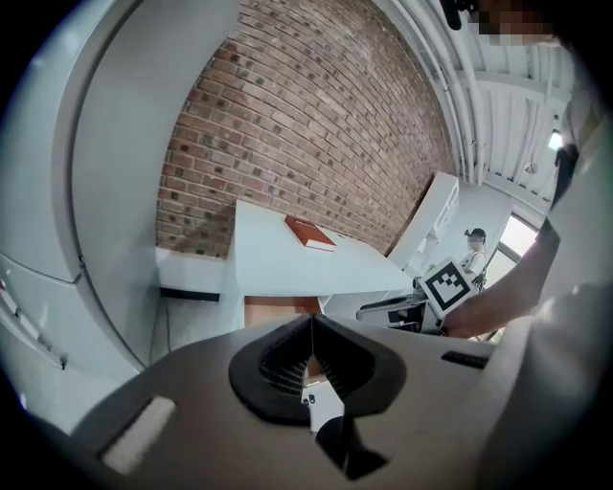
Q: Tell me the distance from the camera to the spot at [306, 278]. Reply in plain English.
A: I'd say 392 mm.
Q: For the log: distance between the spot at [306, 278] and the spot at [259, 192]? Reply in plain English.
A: My estimate is 577 mm.
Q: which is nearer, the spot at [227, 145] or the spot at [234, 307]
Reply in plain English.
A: It's the spot at [234, 307].
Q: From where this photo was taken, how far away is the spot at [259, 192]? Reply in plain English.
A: Around 745 mm.
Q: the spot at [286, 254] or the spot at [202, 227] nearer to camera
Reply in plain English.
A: the spot at [286, 254]
